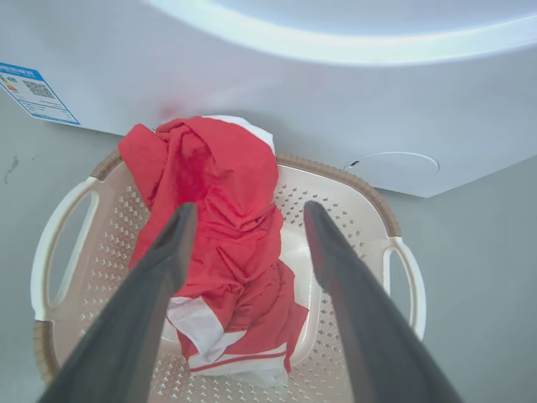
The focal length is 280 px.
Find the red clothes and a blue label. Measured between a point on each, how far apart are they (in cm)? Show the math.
Red clothes: pixel (218, 223), depth ≈ 31.4 cm
Blue label: pixel (28, 89), depth ≈ 32.6 cm
Difference across the image ≈ 28.3 cm
Depth difference = 32.6 - 31.4 = 1.2 cm
Distance = √(difference across the image² + depth difference²) = √(28.3² + 1.2²) = 28.3 cm
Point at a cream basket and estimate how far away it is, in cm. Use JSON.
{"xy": [66, 207], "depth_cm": 21.3}
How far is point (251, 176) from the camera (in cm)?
27.2
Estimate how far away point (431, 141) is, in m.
0.29
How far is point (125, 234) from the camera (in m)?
0.31
